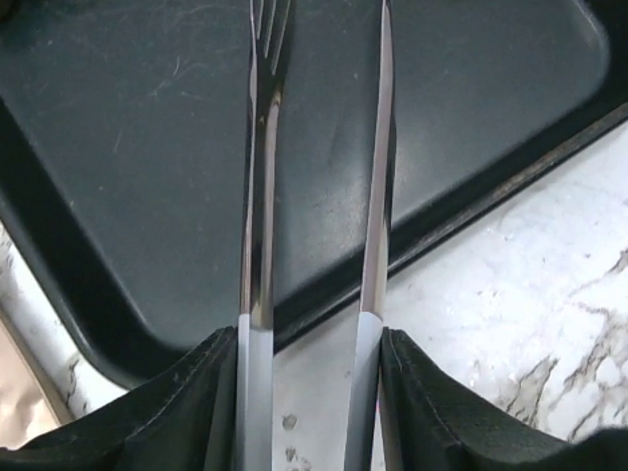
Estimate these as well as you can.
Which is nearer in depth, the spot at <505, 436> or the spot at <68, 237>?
The spot at <505, 436>.
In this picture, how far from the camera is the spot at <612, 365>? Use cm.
Approximately 19 centimetres.
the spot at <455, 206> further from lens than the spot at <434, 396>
Yes.
